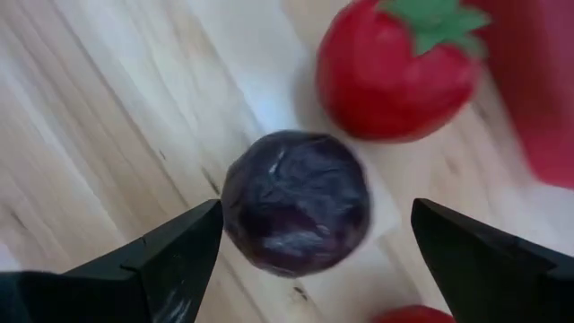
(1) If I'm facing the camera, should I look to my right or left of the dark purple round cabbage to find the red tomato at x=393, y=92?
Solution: left
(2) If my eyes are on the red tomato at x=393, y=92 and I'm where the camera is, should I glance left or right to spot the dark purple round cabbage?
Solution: left
